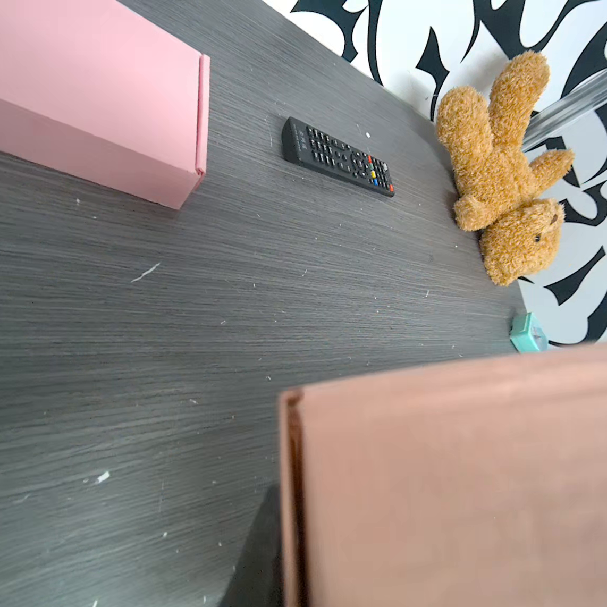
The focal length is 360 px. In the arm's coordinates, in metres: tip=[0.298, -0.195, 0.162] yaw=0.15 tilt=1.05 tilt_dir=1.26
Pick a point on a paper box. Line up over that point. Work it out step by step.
Paper box: at (559, 492)
Going straight down, the gripper lands at: (135, 494)
Gap right in the picture: about 0.003 m
Gap up in the picture: about 0.005 m
Picture right, in the arm's axes = (cos(yaw), sin(yaw)) = (cos(0.15), sin(0.15)) = (0.989, 0.149)
Picture up, in the arm's axes = (-sin(yaw), cos(yaw)) = (-0.149, 0.989)
Move = gap right * picture right + gap up * picture up = 0.003 * (0.989, 0.149) + 0.005 * (-0.149, 0.989) = (0.002, 0.005) m
New position = tip + move = (0.298, -0.195) + (0.002, 0.005) = (0.300, -0.190) m
Distance to move = sqrt(0.002^2 + 0.005^2) = 0.005 m
Already lined up (within 0.02 m)? 0.005 < 0.02, so yes
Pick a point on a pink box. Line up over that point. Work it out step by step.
Pink box: at (62, 83)
Going straight down, the gripper lands at: (135, 494)
Gap right in the picture: about -0.086 m
Gap up in the picture: about 0.194 m
Picture right, in the arm's axes = (cos(yaw), sin(yaw)) = (cos(0.15), sin(0.15)) = (0.989, 0.149)
Picture up, in the arm's axes = (-sin(yaw), cos(yaw)) = (-0.149, 0.989)
Move = gap right * picture right + gap up * picture up = -0.086 * (0.989, 0.149) + 0.194 * (-0.149, 0.989) = (-0.114, 0.179) m
New position = tip + move = (0.298, -0.195) + (-0.114, 0.179) = (0.184, -0.016) m
Distance to move = sqrt((-0.114)^2 + 0.179^2) = 0.212 m
Already lined up (within 0.02 m)? 0.212 >= 0.02, so no
